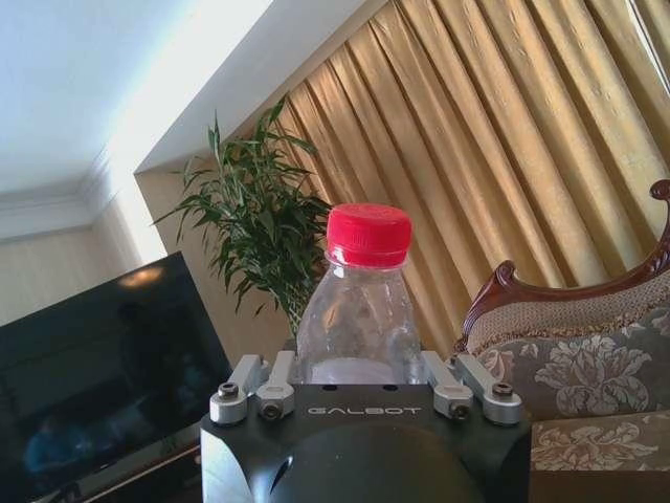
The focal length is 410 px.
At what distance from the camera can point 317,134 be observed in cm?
266.5

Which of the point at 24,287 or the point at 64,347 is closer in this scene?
the point at 64,347

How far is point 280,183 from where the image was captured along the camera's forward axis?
87.94 inches

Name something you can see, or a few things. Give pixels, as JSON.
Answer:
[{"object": "bottle", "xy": [356, 314]}]

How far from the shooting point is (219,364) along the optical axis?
2.338 m

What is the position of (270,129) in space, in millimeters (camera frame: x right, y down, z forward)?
(-408, -848, 2790)

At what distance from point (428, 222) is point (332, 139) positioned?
816 mm

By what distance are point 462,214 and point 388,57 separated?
964 millimetres

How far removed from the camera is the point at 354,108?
247.0 centimetres

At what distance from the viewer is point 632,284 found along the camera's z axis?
4.466 ft

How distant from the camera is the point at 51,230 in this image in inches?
109.94

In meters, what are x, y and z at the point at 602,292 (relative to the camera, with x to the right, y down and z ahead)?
(0.949, 0.136, 1.419)

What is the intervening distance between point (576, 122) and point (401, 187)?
3.030ft

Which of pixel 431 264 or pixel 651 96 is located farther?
pixel 431 264

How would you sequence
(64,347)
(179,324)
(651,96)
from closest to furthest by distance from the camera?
(651,96) < (64,347) < (179,324)

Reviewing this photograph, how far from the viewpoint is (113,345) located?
214.3 cm

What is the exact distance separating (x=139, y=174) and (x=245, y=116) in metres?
0.796

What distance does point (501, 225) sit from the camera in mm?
2111
